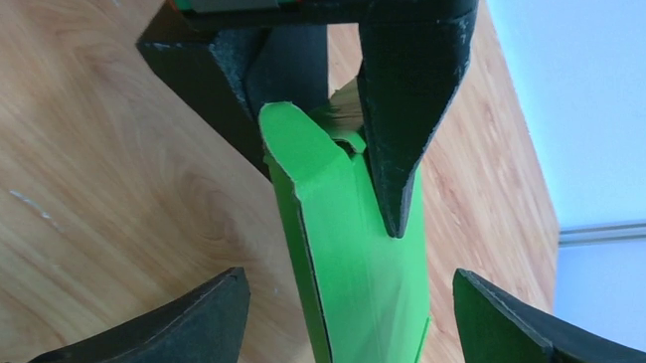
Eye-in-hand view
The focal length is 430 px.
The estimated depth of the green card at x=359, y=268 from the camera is 4.7 inches.
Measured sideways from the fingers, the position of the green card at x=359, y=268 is 0.3 inches right.
